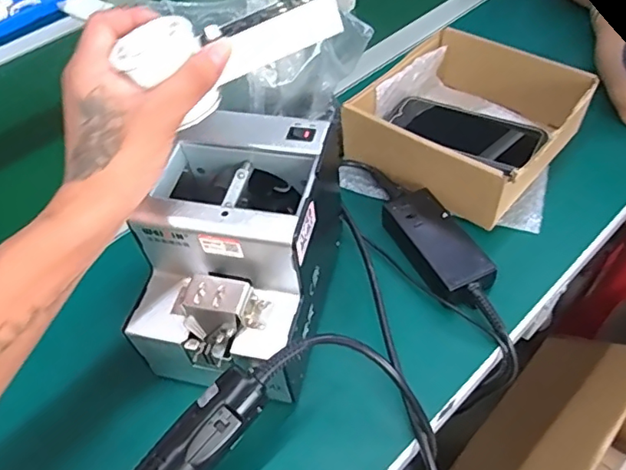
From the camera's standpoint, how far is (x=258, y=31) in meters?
0.349

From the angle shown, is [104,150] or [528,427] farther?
[528,427]

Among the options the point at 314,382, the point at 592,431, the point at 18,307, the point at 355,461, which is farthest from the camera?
the point at 592,431

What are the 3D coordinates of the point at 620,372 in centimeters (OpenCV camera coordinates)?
(43.6, 19.6, 76.3)

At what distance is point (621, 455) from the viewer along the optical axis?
0.924 metres

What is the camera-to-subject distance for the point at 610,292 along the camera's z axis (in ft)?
3.271

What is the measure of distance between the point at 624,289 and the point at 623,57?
0.522 m

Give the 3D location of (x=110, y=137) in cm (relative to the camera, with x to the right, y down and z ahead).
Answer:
(-12.4, -5.9, 32.7)

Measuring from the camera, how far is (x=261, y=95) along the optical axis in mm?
537

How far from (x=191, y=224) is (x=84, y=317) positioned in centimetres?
19.3

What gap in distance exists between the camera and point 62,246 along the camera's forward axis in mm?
319

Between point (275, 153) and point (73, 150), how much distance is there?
144 millimetres

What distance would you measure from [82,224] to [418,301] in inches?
11.29

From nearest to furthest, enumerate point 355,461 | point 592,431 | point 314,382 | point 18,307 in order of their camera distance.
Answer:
point 18,307 → point 355,461 → point 314,382 → point 592,431

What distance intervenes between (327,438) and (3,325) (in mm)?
239

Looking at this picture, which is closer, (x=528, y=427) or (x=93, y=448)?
(x=93, y=448)

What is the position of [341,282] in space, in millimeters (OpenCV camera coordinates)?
(27, 44, 499)

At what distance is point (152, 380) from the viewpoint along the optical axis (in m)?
0.455

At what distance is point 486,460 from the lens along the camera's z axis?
773 millimetres

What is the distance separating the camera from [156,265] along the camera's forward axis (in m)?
0.420

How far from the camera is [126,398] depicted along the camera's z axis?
1.471 ft

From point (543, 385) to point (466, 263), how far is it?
0.476 meters

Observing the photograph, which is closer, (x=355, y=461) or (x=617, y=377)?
(x=355, y=461)
